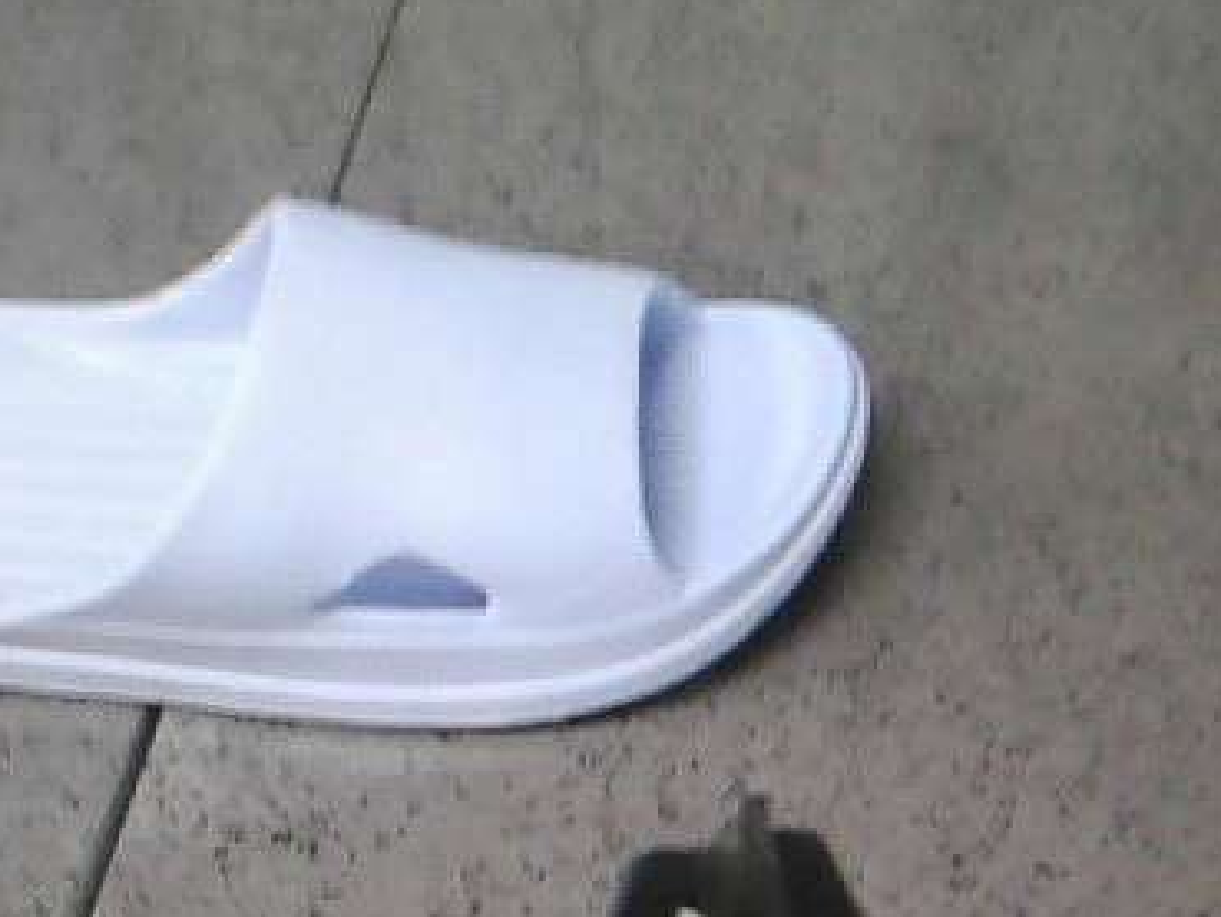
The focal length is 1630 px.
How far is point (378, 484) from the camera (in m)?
0.29
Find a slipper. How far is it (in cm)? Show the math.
Pixel: (385, 471)
Endpoints: (230, 711), (282, 200)
Size in the image = sqrt((282 - 230)**2 + (711 - 200)**2) = 514 px
Physical size ~ 9.8 cm
Depth = focal length * physical size / size in the image = 1630 * 9.8 / 514 = 31.1 cm
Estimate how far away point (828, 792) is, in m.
0.30
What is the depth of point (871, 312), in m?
0.39
